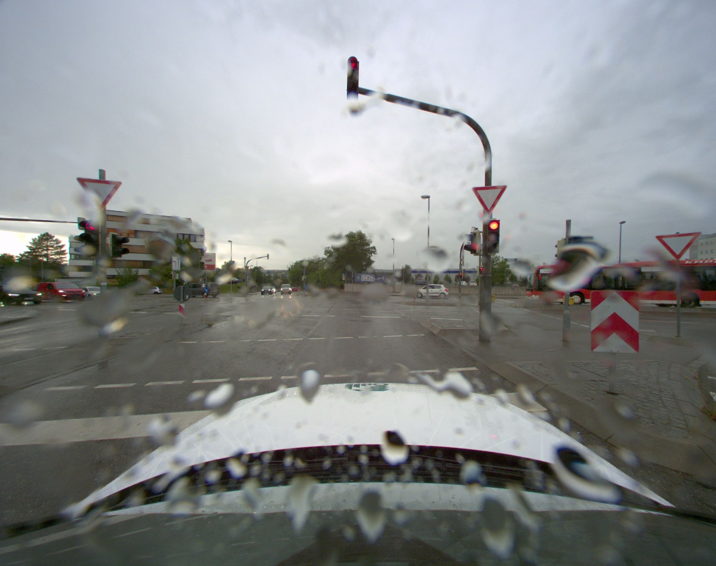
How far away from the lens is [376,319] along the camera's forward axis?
1120 centimetres

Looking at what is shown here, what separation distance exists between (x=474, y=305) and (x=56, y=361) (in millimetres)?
18835

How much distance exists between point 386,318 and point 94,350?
894 cm

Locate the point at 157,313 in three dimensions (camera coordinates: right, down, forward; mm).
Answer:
(-6936, 1083, 9046)

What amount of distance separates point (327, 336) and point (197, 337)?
3796 mm

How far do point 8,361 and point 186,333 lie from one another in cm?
393

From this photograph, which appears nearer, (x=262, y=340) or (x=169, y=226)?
(x=262, y=340)

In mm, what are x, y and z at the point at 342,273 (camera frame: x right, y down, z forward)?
(-3961, -1596, 52143)

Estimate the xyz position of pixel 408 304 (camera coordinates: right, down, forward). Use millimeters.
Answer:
(3227, 1617, 18848)

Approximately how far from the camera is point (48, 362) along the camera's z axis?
5431 mm

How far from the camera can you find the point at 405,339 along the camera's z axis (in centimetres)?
726

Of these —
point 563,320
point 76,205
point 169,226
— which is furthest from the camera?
point 169,226

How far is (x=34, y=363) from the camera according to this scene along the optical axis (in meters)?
5.25

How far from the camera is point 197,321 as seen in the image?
9.83 m

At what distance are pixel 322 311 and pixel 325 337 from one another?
297 inches

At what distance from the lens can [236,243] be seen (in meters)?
39.7

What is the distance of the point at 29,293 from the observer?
22.0m

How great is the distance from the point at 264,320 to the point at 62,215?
6668mm

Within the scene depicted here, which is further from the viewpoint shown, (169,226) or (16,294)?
(169,226)

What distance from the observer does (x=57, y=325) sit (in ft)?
37.5

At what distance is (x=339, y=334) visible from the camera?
25.8 feet

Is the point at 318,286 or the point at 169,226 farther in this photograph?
the point at 318,286

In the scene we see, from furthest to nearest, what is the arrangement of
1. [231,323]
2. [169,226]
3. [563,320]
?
[169,226] > [231,323] > [563,320]
